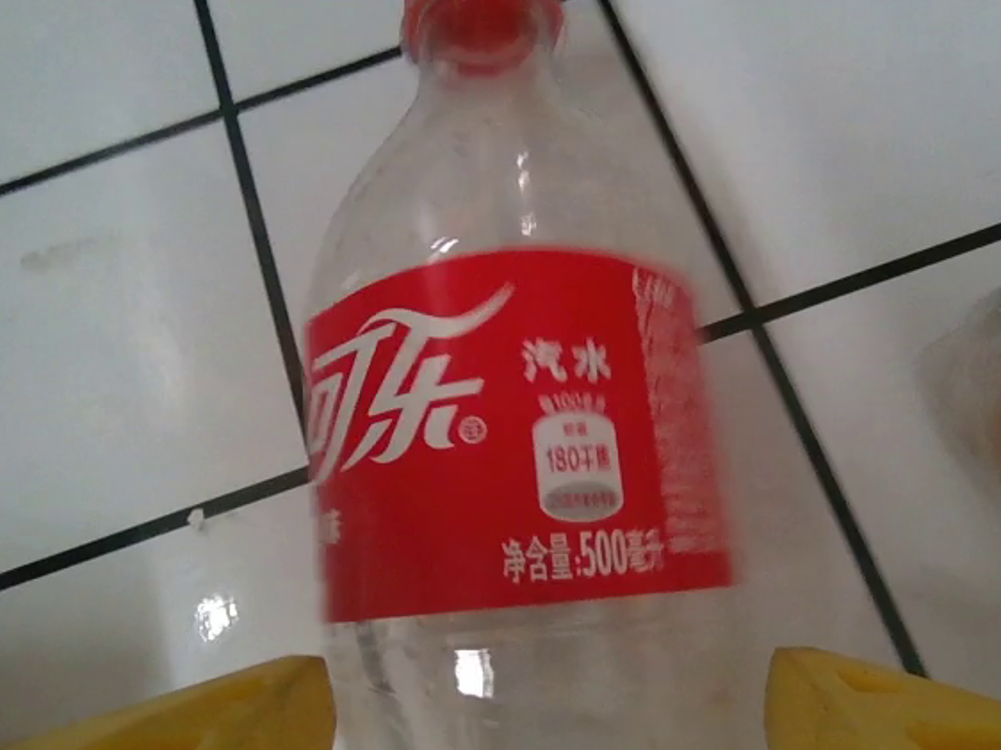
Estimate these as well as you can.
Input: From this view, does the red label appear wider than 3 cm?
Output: Yes
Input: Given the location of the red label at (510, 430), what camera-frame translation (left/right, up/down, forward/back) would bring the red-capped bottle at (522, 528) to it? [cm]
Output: 0.2 cm left, then 1.2 cm up, then 0.2 cm forward
